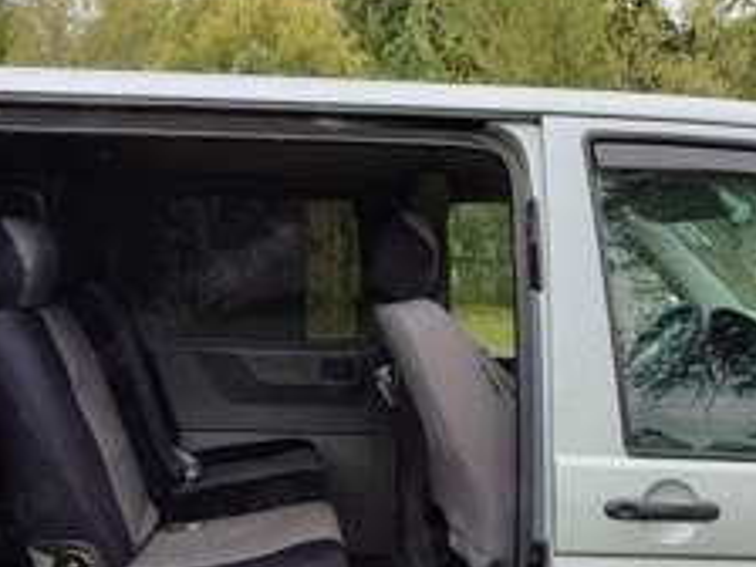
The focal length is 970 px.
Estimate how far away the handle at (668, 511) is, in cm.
177.1
